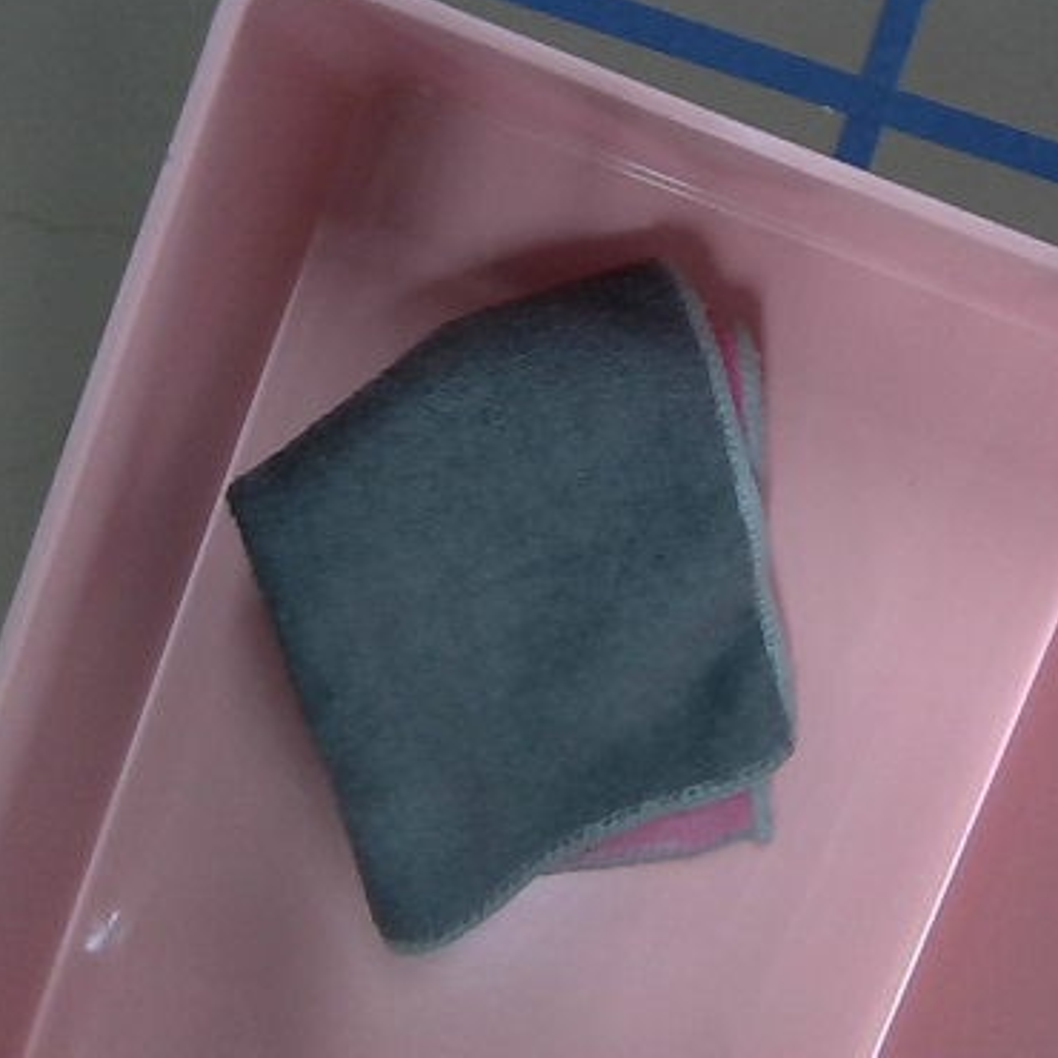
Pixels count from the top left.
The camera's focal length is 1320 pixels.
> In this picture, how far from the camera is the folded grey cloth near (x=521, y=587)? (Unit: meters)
0.330m
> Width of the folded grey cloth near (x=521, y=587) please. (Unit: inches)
4.7in
